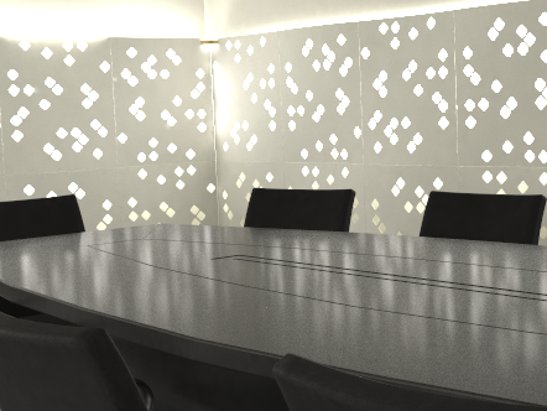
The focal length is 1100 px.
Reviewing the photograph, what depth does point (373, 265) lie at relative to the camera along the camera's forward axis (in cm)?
253

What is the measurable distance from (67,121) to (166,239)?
2.36m

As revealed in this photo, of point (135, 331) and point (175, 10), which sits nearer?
point (135, 331)

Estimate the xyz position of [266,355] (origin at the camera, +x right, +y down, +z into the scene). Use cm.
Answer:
(-1, 23, 168)

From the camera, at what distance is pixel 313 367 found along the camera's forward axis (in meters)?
1.17

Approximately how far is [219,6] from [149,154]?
90 cm

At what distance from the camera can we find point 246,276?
8.06ft

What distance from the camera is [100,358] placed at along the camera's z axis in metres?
1.42

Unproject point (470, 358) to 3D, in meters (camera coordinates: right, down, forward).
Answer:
(0.29, 0.22, 1.57)

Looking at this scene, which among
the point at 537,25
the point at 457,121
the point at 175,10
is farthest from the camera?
the point at 175,10

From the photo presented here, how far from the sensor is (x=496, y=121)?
14.5 feet

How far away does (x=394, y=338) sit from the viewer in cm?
173

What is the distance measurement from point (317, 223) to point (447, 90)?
1261 mm

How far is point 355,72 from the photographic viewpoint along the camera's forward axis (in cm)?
504

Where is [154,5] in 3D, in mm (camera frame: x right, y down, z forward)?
(-625, -1056, 5894)

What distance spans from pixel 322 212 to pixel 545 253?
45.0 inches

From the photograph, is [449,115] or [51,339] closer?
[51,339]

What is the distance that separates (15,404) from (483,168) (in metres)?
3.14

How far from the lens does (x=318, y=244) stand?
9.75ft

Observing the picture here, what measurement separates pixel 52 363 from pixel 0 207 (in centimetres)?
233

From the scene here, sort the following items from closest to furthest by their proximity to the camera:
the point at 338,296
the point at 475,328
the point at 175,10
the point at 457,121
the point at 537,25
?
1. the point at 475,328
2. the point at 338,296
3. the point at 537,25
4. the point at 457,121
5. the point at 175,10

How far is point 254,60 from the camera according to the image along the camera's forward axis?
567 cm
